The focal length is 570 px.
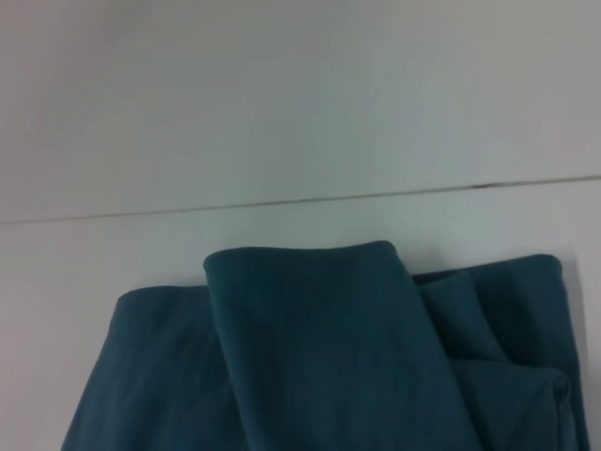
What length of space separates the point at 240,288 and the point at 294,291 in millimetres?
25

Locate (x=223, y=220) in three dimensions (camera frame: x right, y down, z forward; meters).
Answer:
(-0.057, -0.005, 0.389)

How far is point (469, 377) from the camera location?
224 millimetres

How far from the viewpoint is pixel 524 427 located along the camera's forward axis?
0.678 ft

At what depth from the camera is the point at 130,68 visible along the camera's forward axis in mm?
558

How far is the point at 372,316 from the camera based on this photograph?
254 millimetres

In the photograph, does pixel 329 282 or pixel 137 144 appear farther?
pixel 137 144

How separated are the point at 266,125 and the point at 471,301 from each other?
9.06 inches

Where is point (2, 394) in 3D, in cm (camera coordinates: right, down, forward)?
(-20.4, 11.2, 38.6)

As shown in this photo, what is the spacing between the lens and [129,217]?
1.423 ft

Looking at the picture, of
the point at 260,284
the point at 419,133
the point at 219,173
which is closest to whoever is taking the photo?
the point at 260,284

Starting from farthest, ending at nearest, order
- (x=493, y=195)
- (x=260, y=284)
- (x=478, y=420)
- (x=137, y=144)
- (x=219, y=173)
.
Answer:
(x=137, y=144) → (x=219, y=173) → (x=493, y=195) → (x=260, y=284) → (x=478, y=420)

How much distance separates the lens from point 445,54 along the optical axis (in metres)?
0.388

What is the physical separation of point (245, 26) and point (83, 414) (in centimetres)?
35.6

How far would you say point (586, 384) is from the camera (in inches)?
9.60

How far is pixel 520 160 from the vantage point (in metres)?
0.318

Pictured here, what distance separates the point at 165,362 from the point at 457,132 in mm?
214

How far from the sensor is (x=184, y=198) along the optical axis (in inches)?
16.50

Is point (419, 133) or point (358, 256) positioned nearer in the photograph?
point (358, 256)

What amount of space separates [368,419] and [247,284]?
8.4 centimetres

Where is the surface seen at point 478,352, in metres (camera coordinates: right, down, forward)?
(0.072, 0.052, 0.239)

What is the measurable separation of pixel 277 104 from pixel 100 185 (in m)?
0.163

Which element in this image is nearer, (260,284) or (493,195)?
(260,284)
